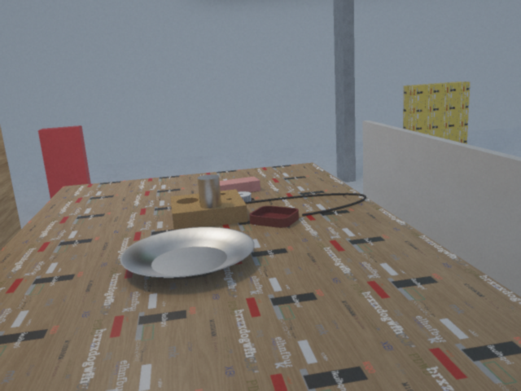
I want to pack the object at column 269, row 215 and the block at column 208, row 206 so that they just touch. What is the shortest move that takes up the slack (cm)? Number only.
0.6
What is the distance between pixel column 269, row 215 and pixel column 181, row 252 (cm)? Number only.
22.6
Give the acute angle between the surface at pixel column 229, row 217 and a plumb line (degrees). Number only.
0
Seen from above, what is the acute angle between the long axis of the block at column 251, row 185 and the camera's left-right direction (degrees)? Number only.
18
